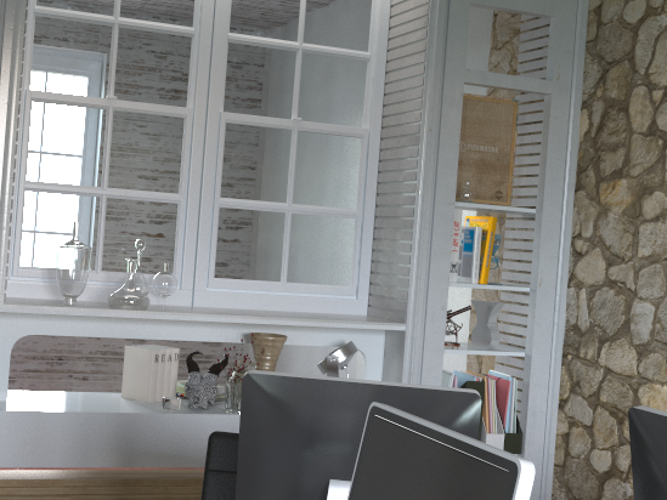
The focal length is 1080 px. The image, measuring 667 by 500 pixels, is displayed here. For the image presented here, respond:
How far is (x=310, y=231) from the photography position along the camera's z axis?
4.27 m

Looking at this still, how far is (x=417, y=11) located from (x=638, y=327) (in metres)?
1.42

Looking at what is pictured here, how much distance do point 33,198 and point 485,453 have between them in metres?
2.66

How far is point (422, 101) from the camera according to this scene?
4.05 meters

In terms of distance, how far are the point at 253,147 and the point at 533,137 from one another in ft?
3.98

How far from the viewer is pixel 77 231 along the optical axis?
146 inches

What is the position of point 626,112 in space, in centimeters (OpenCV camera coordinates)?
(108, -51, 406)

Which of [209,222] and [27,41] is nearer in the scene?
[27,41]

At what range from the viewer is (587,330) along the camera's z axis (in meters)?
4.20

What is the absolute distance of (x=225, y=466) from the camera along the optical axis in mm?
3090

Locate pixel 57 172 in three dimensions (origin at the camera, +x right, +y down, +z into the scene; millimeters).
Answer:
(-1008, -282, 3869)

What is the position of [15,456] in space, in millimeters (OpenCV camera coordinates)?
(-1052, 685, 3501)

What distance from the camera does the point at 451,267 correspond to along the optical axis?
13.9ft

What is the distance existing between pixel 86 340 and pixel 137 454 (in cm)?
380

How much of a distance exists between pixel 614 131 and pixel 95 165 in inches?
76.5

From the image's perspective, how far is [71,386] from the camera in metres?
7.29

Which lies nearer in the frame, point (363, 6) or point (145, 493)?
point (145, 493)

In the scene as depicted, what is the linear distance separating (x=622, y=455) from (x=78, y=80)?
2392 millimetres

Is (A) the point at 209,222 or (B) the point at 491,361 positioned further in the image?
(B) the point at 491,361

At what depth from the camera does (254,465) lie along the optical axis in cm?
222

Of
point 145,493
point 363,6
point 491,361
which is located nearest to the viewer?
point 145,493

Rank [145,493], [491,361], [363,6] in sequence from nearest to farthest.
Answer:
[145,493] → [363,6] → [491,361]

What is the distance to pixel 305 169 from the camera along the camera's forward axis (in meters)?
4.25
